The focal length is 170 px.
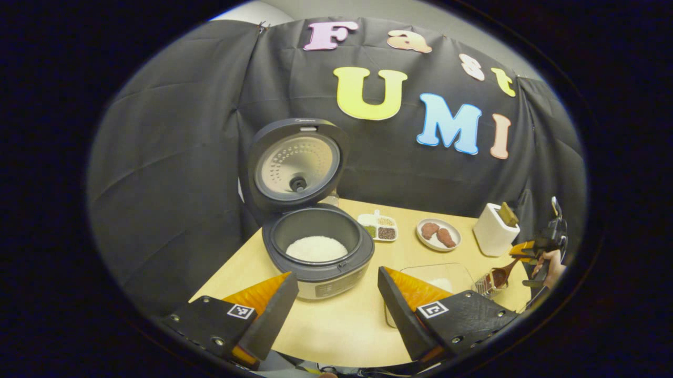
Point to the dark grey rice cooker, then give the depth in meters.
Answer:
(317,247), 0.453 meters

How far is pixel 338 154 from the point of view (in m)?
0.408

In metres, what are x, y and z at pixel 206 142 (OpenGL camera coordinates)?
(-0.663, 0.299, -0.610)

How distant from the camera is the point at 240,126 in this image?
30.60 inches

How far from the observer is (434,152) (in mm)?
711

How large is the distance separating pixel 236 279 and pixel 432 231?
2.475 ft

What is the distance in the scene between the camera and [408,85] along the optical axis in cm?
59.0

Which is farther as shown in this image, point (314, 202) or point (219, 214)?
point (219, 214)

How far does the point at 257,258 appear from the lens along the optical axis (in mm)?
469

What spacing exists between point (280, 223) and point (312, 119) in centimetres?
29.7

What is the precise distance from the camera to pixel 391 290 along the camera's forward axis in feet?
0.321

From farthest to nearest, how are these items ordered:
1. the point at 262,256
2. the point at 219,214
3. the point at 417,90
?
1. the point at 219,214
2. the point at 417,90
3. the point at 262,256

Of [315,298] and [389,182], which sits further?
[389,182]

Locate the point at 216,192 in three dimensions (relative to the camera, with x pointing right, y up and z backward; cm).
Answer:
(-65.7, 0.9, -73.2)

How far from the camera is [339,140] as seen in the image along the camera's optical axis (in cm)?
37.0

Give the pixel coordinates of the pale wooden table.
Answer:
[347, 325]

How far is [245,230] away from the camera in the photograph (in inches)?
38.24

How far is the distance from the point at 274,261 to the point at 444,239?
0.624 m

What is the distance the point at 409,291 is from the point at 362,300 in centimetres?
36.2
